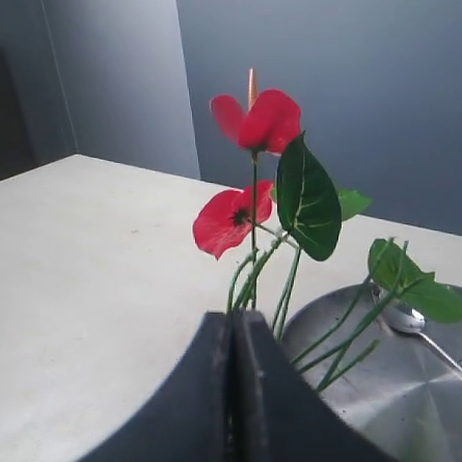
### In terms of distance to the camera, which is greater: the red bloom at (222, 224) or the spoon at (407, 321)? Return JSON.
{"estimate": "spoon"}

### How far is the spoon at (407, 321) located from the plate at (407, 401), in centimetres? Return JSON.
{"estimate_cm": 9.0}

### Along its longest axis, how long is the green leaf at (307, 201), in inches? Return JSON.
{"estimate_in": 2.8}

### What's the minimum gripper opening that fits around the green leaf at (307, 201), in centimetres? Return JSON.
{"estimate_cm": 4.0}

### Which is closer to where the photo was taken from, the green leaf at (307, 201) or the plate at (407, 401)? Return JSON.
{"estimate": "green leaf"}

